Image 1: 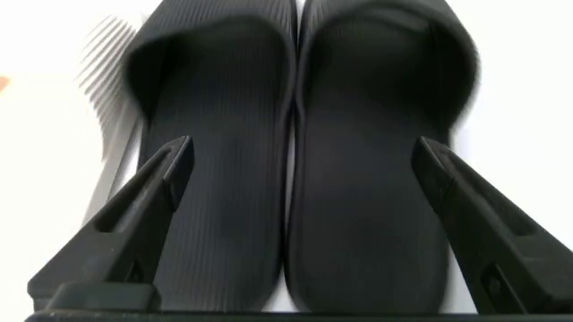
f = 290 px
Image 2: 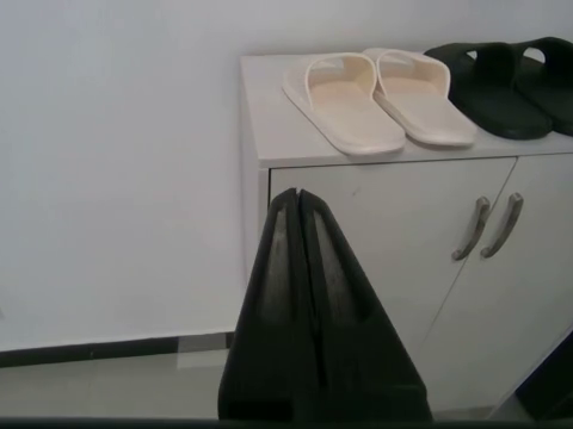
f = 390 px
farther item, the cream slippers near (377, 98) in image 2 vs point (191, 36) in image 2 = point (191, 36) in image 2
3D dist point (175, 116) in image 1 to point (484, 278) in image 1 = 20 centimetres
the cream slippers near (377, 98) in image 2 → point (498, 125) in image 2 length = 11 centimetres
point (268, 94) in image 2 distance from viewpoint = 41 centimetres
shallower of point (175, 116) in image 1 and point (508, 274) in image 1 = point (508, 274) in image 1
